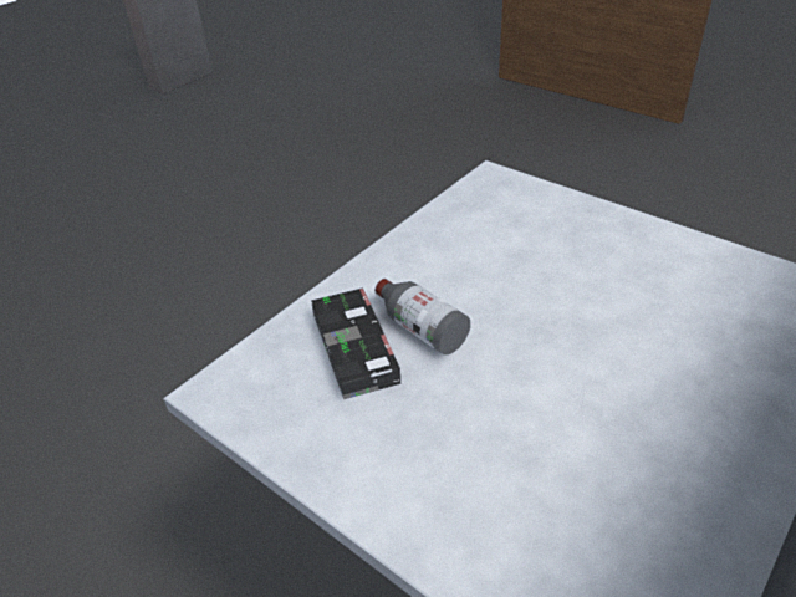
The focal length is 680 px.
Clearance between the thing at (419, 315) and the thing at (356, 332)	15 mm
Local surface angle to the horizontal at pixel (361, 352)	0°
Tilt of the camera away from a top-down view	50°
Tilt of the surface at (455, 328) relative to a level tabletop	89°
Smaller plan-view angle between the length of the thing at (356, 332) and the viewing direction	16°
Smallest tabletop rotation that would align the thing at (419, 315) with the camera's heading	41°
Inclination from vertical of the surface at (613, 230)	90°
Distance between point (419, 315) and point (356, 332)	97 mm
